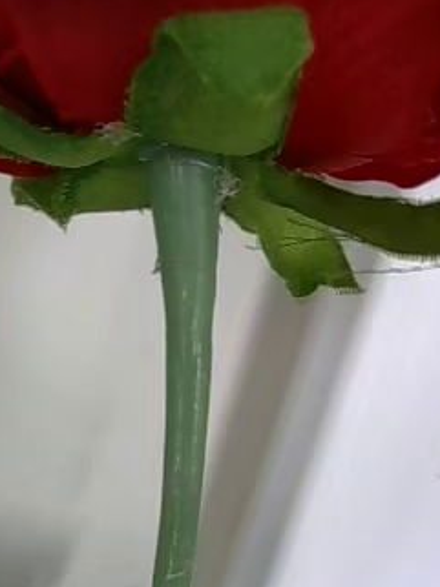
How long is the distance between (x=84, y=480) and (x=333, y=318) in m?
0.096

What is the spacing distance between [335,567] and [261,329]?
9.5cm

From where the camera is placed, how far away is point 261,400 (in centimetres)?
23.8

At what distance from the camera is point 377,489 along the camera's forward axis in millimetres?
252

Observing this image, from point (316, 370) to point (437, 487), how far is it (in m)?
0.066

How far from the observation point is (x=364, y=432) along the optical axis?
0.805ft

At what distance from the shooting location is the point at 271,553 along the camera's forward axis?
24.6 centimetres

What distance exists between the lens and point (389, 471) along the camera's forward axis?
252 mm

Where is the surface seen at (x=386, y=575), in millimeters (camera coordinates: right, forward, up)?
(61, 263, -104)

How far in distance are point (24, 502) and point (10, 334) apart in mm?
58

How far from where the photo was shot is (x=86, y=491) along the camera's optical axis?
23.1cm

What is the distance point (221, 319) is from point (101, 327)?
0.124ft

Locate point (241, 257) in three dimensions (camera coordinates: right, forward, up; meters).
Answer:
(0.006, 0.223, 0.011)

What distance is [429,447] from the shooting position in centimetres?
25.3

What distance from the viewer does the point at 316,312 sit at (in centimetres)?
23.4

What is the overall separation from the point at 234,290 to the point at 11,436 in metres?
0.083

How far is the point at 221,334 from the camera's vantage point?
22.8 centimetres

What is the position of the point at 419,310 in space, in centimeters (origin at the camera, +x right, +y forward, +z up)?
(6.4, 23.8, -0.6)
